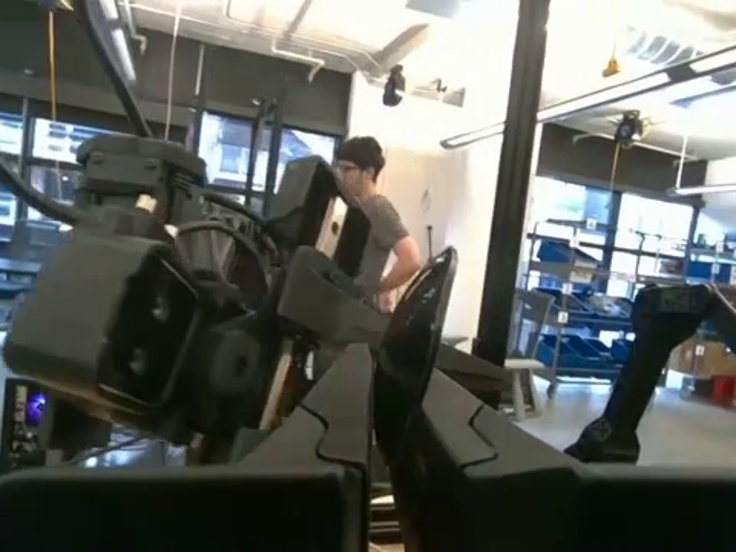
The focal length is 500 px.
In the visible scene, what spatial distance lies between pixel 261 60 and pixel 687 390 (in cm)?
478.7

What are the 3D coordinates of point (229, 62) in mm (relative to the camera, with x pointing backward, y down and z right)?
(-4312, -1890, -1230)

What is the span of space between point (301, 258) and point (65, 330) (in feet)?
0.261

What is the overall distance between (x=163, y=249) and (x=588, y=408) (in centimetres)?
431.3

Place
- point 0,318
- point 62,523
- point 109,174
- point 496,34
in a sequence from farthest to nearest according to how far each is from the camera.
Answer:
point 0,318, point 496,34, point 109,174, point 62,523

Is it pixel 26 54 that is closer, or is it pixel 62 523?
pixel 62 523

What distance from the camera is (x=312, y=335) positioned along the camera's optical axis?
181mm

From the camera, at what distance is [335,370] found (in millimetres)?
88

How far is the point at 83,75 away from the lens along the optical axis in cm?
398.8

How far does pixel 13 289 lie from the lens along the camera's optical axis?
3998 millimetres

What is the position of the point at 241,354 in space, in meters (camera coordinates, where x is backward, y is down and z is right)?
(-0.176, 0.028, -0.046)

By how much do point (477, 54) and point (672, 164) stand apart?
7.347ft

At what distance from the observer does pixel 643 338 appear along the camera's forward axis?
700mm

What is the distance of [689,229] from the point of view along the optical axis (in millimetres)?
4837

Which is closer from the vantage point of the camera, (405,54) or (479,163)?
(405,54)

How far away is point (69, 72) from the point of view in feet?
12.955

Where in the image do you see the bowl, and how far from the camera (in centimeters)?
(388, 390), 8.7 centimeters

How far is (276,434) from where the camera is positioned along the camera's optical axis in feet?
0.212
